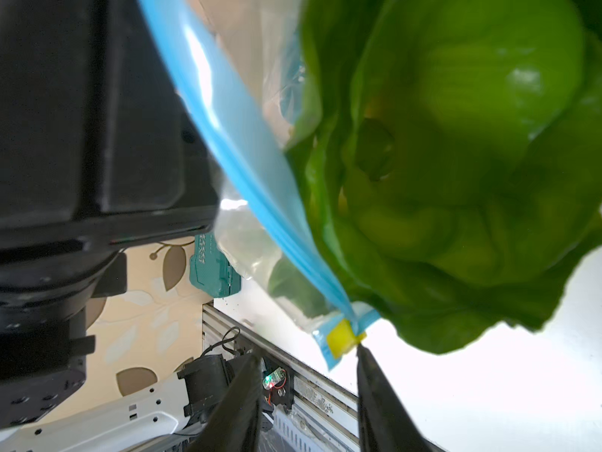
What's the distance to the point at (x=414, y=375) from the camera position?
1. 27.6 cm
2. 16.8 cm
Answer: 1
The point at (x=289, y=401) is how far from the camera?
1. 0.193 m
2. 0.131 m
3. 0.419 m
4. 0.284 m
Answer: 3
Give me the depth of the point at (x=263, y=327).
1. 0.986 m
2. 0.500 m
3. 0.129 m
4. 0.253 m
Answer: 2
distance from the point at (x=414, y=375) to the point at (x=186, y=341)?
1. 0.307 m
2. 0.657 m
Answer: 2
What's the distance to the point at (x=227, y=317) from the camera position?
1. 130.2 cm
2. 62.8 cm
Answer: 2
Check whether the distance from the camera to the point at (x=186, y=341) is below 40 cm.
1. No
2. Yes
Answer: 1
